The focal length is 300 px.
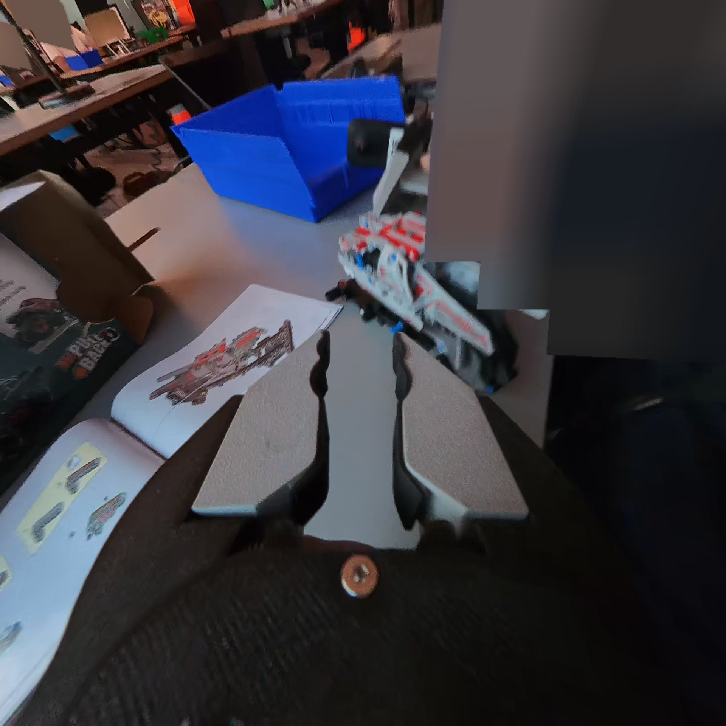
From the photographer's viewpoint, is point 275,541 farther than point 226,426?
No

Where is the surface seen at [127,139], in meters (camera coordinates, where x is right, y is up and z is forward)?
(-2.992, 2.833, 3.865)

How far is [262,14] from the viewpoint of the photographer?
2.88 metres

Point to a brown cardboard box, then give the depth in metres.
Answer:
(67, 239), 0.297 metres

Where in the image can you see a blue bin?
[290, 145]

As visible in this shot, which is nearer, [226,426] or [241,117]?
[226,426]

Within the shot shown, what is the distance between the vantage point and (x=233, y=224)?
0.46m

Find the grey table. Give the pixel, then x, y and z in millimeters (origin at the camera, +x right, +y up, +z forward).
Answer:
(220, 243), at (-204, 170, 434)

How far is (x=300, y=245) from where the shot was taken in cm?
39.2

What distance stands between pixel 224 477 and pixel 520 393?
208mm

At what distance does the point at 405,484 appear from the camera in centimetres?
7.2

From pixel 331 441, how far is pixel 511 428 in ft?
0.52

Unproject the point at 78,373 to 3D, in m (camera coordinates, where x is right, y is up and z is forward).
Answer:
(-0.259, -0.009, 0.278)

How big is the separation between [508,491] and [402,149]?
0.29 meters

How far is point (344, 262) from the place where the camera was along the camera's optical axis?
254 mm

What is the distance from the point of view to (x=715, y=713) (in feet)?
0.41

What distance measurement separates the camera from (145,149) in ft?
12.01

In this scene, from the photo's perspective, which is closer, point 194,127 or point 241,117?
point 194,127

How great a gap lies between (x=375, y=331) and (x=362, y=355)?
2.9cm

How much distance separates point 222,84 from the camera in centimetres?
69.6
